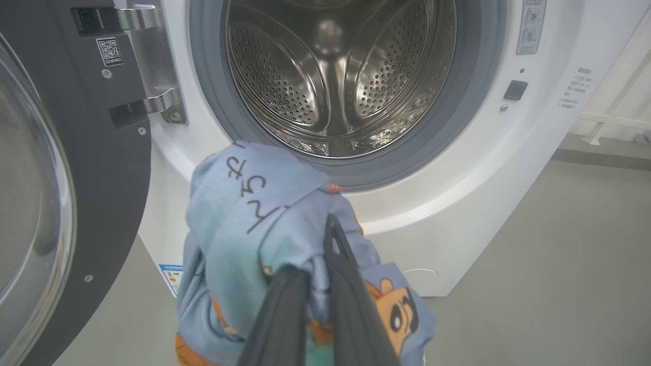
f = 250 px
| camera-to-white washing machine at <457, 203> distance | 0.33 metres. |
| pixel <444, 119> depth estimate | 0.29 metres. |
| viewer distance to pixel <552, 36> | 0.24 metres. |
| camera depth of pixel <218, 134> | 0.27 metres. |
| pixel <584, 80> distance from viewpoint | 0.25 metres. |
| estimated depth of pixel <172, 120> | 0.26 metres. |
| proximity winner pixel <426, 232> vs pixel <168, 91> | Pixel <168, 91>. |
